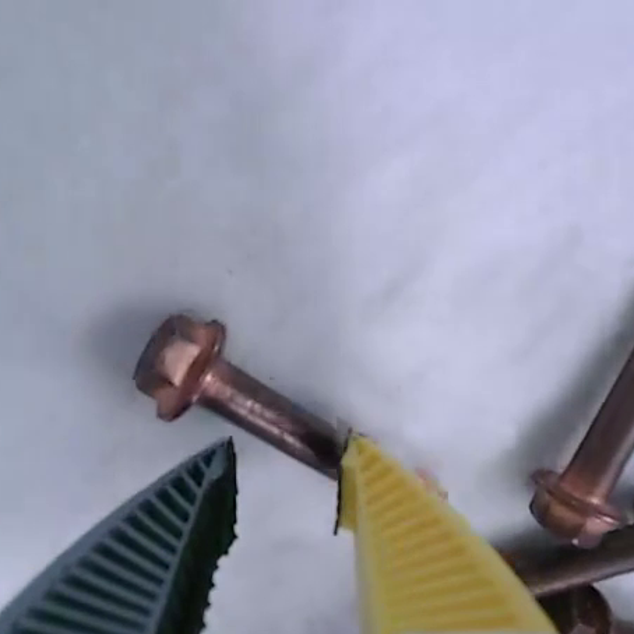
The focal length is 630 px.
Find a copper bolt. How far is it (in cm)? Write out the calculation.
Location: (228, 391)
Edges: (143, 353), (314, 414)
Span in pixels = sqrt((314 - 143)^2 + (414 - 353)^2) = 182 px
Real span ≈ 4.2 cm
Distance from the camera = focal length * real span / span in pixels = 630 * 4.2 / 182 = 14.5 cm
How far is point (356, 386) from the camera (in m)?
0.15
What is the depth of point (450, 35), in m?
0.12
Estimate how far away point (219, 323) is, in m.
0.14
